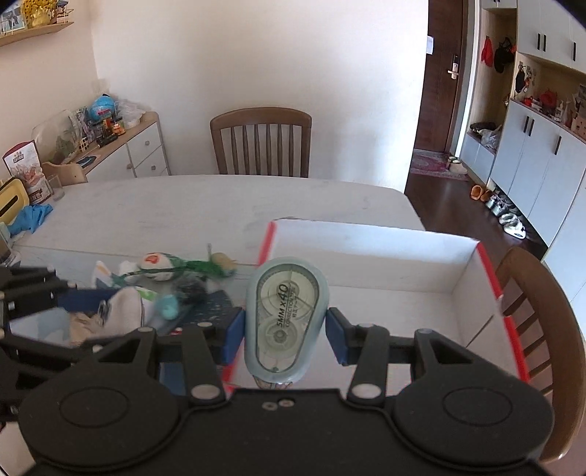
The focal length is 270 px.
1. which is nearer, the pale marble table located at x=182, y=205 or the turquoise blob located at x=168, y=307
turquoise blob
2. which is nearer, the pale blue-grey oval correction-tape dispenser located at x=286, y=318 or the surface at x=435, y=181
pale blue-grey oval correction-tape dispenser located at x=286, y=318
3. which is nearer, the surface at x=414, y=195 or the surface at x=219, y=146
surface at x=219, y=146
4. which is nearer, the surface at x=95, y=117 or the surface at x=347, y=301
surface at x=347, y=301
